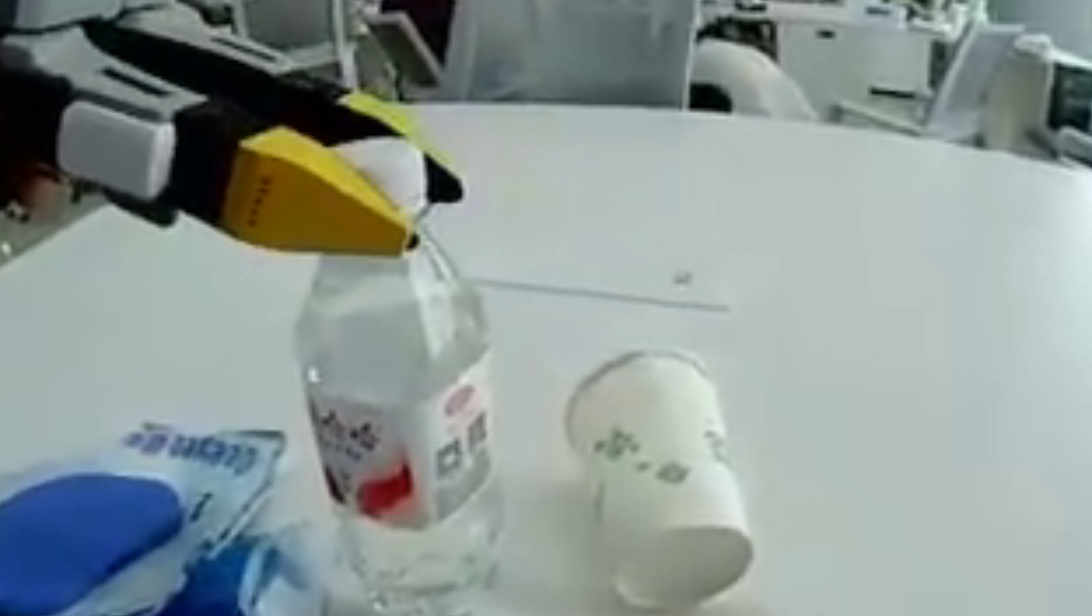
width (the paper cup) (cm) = 5.3
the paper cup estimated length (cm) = 10.2
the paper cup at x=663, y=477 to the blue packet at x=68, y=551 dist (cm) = 23.3
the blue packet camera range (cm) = 26.4
